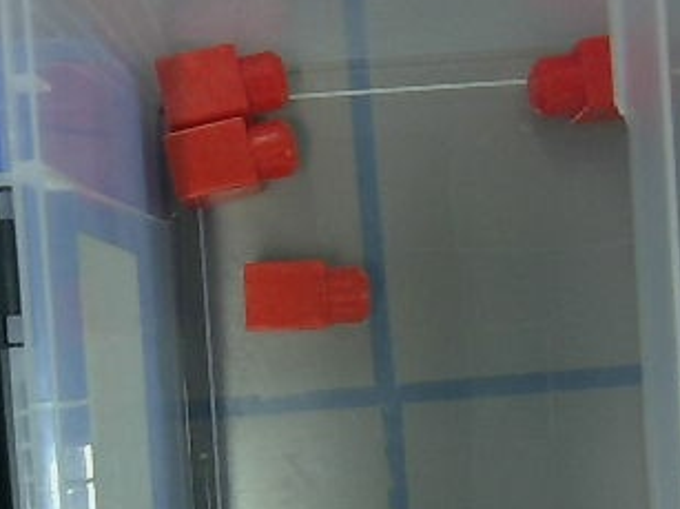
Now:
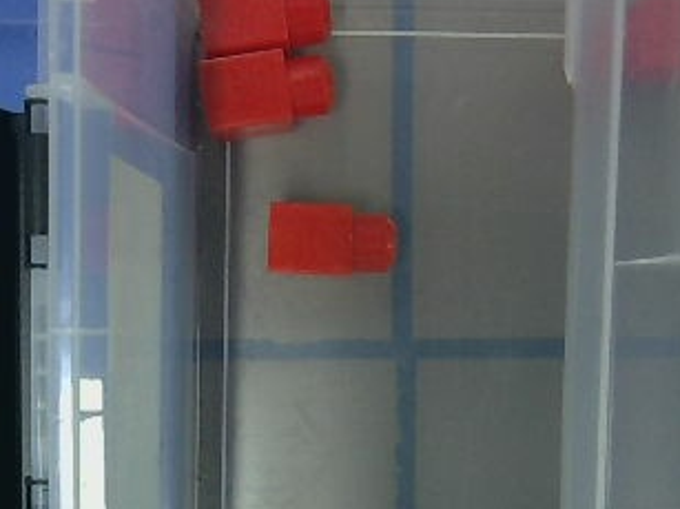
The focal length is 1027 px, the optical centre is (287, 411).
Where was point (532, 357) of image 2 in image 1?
[519, 393]
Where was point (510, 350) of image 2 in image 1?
[491, 387]
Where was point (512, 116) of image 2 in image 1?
[473, 161]
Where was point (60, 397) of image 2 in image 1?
[47, 468]
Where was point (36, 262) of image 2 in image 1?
[13, 341]
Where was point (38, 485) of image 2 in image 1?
out of view
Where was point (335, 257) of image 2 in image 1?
[311, 311]
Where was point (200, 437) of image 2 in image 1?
[194, 495]
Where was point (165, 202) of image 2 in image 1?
[140, 271]
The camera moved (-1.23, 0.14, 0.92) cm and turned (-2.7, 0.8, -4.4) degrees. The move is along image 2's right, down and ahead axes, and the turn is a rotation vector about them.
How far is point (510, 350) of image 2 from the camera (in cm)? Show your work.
Match in image 1: (491, 387)
Lens distortion: small
With the camera's turn undone = (491, 387) rotated by (2.7, -0.8, 4.4) degrees = (480, 354)
Shift in x = 480 − 510 = -30 px
Pixels from centre = 480 − 287 = 193 px
Depth = (focal length × move right − pixels from centre × move ahead) ÷ shift = (1027 × (-1.23) − 193 × 0.92) ÷ (-30) = (-1263.21 − 177.56) ÷ (-30) = -1440.77 ÷ (-30) = 48.0 cm
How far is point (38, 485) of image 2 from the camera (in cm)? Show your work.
Match in image 1: out of view, so can't triangulate
Depth ≈ 33.5 cm
